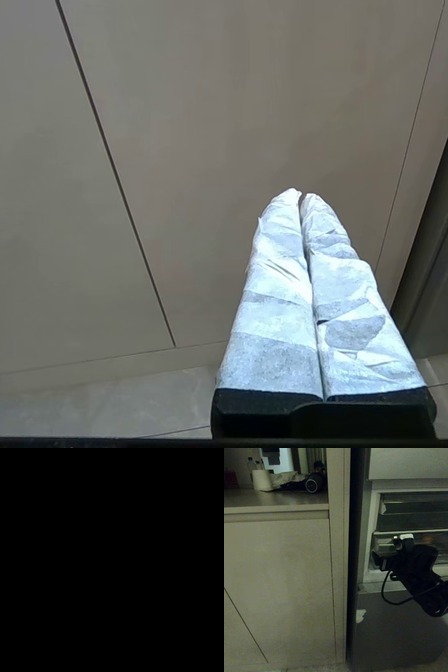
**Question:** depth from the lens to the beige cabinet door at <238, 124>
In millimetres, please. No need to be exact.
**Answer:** 560

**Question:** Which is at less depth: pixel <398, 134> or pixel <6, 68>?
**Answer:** pixel <6, 68>

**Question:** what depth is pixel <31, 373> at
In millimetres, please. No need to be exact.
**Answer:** 938

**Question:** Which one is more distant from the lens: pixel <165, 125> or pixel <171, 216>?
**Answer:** pixel <171, 216>

